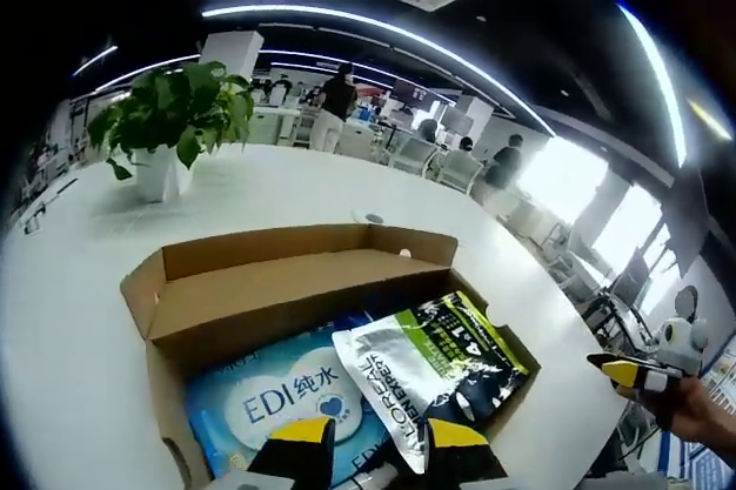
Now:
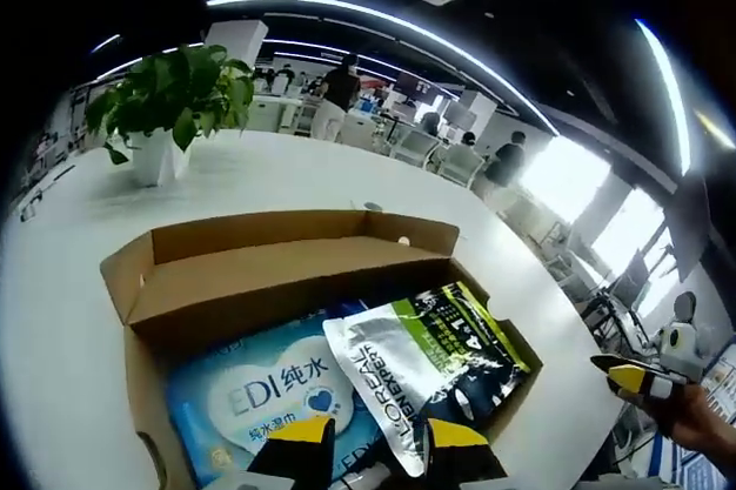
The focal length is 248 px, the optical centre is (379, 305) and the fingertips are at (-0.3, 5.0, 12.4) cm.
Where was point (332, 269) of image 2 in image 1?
[338, 284]
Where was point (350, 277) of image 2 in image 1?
[356, 291]
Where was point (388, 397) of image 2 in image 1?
[394, 401]
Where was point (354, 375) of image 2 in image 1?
[362, 382]
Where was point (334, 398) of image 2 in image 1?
[344, 404]
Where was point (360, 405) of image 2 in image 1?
[368, 410]
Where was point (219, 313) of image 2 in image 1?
[233, 327]
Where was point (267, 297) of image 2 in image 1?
[279, 312]
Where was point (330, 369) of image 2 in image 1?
[340, 377]
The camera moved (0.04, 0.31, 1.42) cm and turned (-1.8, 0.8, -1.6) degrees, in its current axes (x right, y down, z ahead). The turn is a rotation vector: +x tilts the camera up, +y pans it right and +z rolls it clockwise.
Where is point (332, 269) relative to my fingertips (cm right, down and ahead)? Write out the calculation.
Match in image 1: (338, 284)
Lens distortion: small
Corrected for the turn = (338, 284) rotated by (1.8, -0.8, 1.6) degrees = (335, 275)
Parallax in y = 275 - 269 = 6 px, too small to triangulate
Depth: about 18.2 cm
Right of the camera = (x - centre x) * depth / focal length = (332 - 379) * 18.2 / 248 = -3.4 cm
Down from the camera = (y - centre y) * depth / focal length = (269 - 305) * 18.2 / 248 = -2.6 cm
From the fingertips = (right, down, depth) - fingertips = (-3.4, -2.6, 18.2) - (-0.3, 5.0, 12.4) = (-3.1, -7.6, 5.8) cm
Would the fingertips close on that exact spot? no
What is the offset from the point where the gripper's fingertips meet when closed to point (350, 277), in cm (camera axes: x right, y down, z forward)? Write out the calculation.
Match in image 1: (356, 291)
Lens distortion: small
Corrected for the turn = (356, 291) rotated by (1.8, -0.8, 1.6) degrees = (353, 282)
Parallax in y = 282 - 277 = 5 px, too small to triangulate
Depth: about 18.8 cm
Right of the camera = (x - centre x) * depth / focal length = (350 - 379) * 18.8 / 248 = -2.2 cm
Down from the camera = (y - centre y) * depth / focal length = (277 - 305) * 18.8 / 248 = -2.1 cm
From the fingertips = (right, down, depth) - fingertips = (-2.2, -2.1, 18.8) - (-0.3, 5.0, 12.4) = (-1.9, -7.1, 6.4) cm
Would the fingertips close on that exact spot? no
